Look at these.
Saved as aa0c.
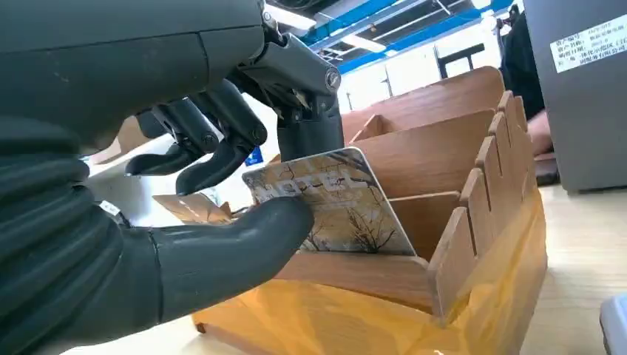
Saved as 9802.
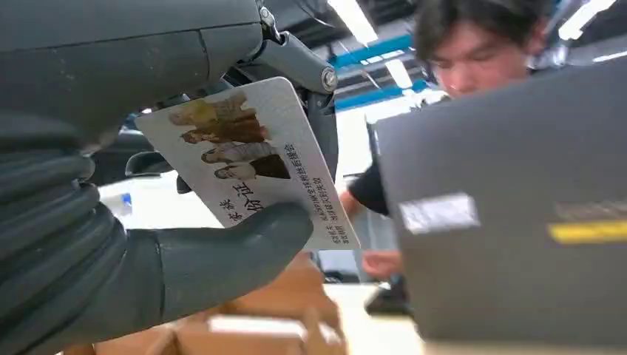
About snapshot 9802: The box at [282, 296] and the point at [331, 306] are 4 cm apart.
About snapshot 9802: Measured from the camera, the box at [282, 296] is 23 cm away.
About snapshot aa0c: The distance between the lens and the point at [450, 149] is 21 cm.
